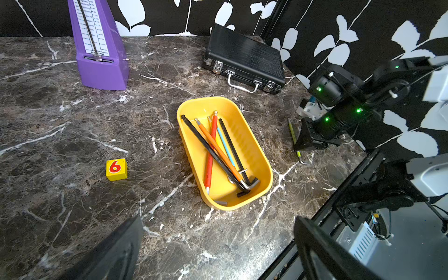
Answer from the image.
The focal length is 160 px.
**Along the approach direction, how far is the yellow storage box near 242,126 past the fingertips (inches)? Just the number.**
11.4

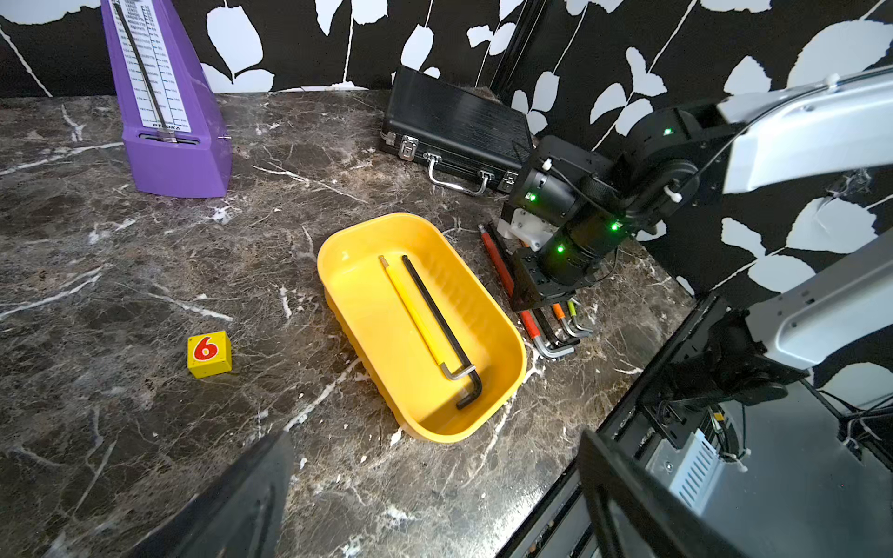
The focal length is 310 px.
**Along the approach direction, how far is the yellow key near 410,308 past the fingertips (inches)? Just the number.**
10.7

